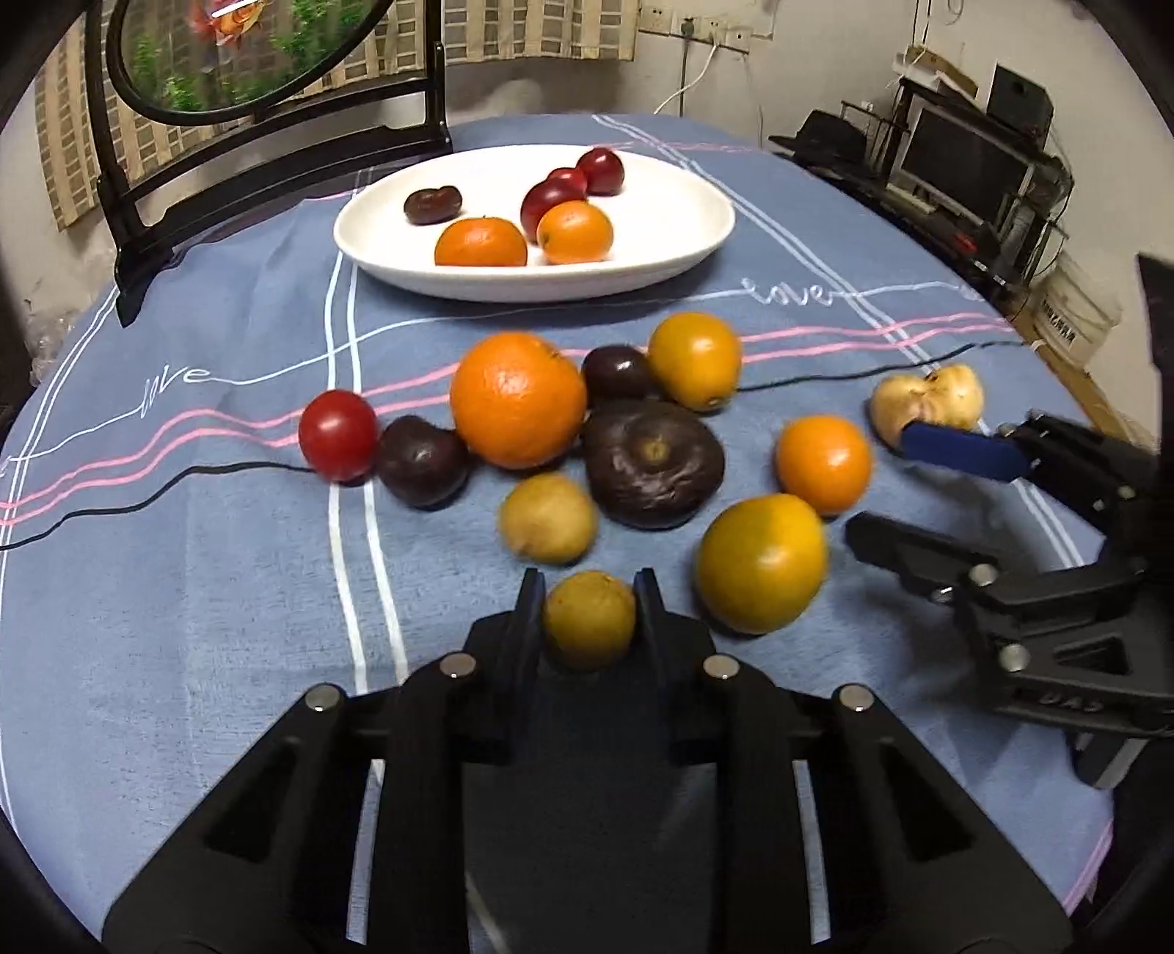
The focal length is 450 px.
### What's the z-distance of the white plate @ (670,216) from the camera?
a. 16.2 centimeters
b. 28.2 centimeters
b

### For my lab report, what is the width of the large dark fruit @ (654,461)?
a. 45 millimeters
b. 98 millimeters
a

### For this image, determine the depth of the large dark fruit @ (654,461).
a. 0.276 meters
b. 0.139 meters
b

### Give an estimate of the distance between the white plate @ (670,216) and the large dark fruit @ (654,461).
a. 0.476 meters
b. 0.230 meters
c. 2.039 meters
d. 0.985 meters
b

